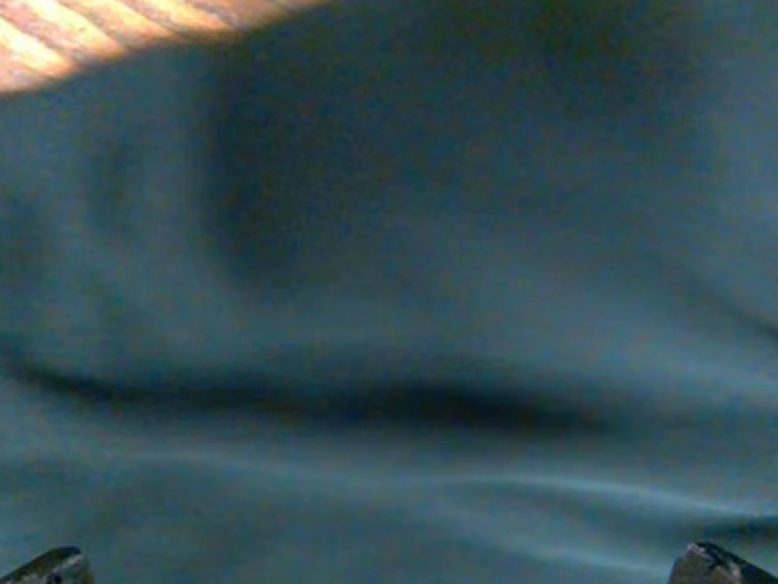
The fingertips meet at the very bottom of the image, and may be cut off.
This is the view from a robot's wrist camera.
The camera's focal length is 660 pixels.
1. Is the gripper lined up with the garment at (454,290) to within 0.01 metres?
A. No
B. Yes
A
